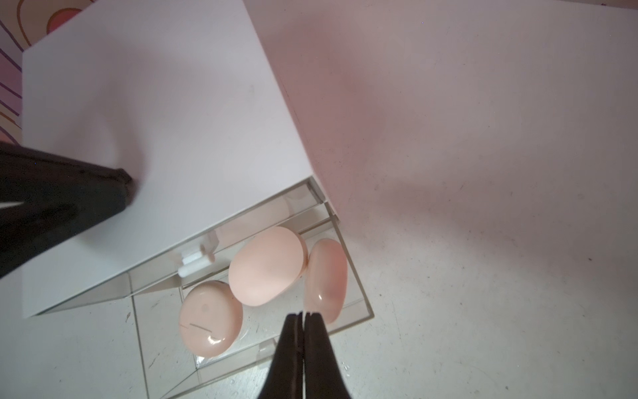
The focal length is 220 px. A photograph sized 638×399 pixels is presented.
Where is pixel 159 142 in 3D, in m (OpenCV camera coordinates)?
(-0.076, -0.027, 0.113)

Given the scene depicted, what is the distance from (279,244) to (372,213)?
0.349ft

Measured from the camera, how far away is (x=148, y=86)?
126 millimetres

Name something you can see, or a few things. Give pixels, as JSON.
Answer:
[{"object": "drawer", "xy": [357, 316]}]

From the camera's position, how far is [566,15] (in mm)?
223

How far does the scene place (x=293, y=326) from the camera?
0.083 metres

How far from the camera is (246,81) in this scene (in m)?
0.108

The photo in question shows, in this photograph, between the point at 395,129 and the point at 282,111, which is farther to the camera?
the point at 395,129

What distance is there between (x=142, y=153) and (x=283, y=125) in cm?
7.6

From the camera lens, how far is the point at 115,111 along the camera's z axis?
0.422 ft

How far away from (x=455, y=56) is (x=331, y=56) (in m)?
0.133

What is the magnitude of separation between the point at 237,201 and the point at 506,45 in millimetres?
308

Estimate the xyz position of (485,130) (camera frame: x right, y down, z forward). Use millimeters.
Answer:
(171, -62, 216)

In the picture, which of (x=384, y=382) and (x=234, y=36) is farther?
(x=384, y=382)

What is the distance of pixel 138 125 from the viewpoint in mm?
120

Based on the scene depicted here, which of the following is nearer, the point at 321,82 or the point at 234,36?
the point at 234,36

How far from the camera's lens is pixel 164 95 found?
120 mm

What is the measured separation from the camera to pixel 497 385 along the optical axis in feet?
0.579
